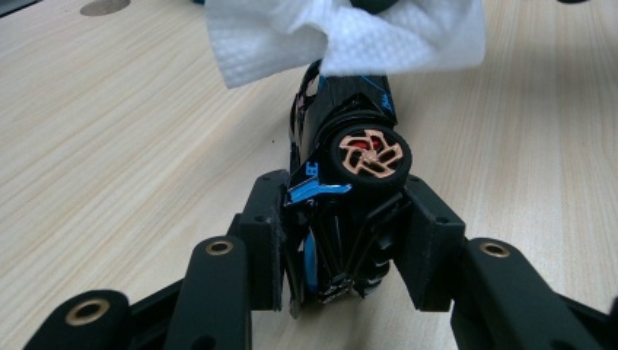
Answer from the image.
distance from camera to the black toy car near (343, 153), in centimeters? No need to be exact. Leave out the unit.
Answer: 8
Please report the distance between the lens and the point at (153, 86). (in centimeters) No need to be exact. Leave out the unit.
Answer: 22
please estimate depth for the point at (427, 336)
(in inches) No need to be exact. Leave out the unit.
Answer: 4
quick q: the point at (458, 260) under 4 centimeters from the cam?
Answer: nope
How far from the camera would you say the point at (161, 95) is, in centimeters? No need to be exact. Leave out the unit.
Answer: 22
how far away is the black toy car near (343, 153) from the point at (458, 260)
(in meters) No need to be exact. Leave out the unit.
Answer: 0.04
